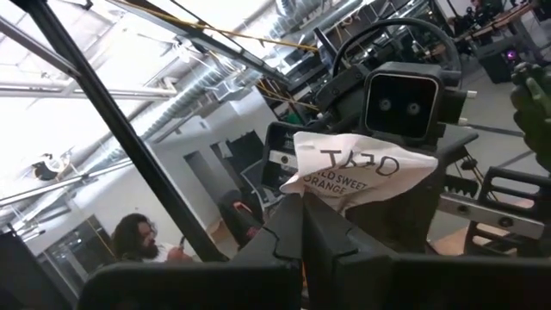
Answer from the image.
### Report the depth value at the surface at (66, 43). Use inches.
Depth: 22.3 inches.

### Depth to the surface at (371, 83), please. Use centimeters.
19.9 centimeters.

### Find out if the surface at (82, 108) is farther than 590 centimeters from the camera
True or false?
False

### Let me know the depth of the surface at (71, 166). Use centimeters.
Estimated at 398.3 centimeters.

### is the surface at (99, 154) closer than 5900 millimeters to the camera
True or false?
True

